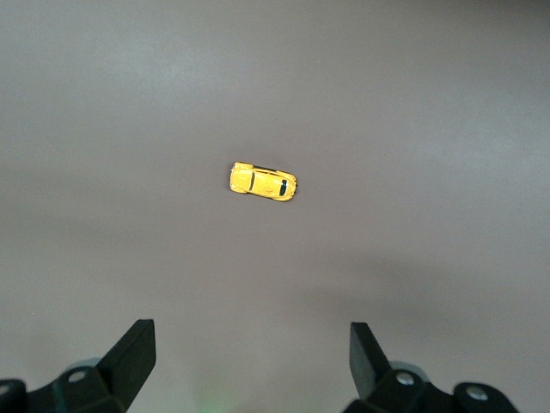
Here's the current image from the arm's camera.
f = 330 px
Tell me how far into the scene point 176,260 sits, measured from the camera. The camera sees point 176,260 at a depth of 58.1 cm.
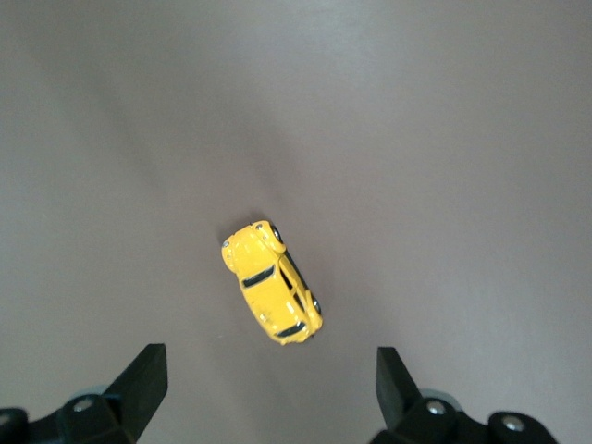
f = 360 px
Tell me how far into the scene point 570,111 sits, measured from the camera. The camera sees point 570,111 at a depth of 25.8 cm.
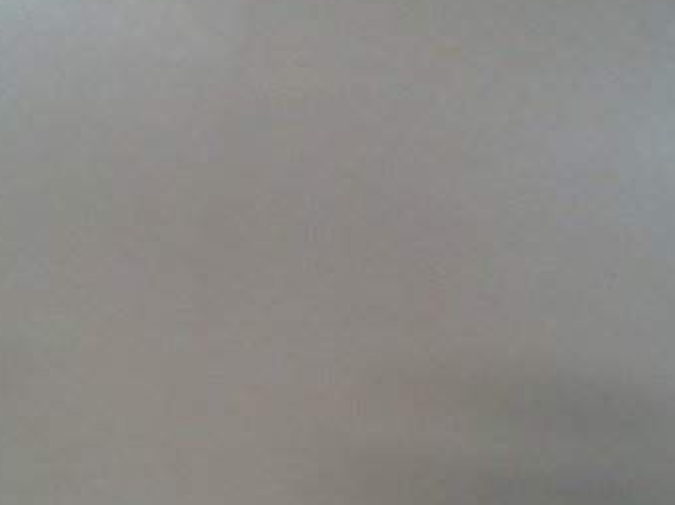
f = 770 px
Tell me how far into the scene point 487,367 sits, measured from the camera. The camera sees point 487,367 at a depth of 56.0 cm.
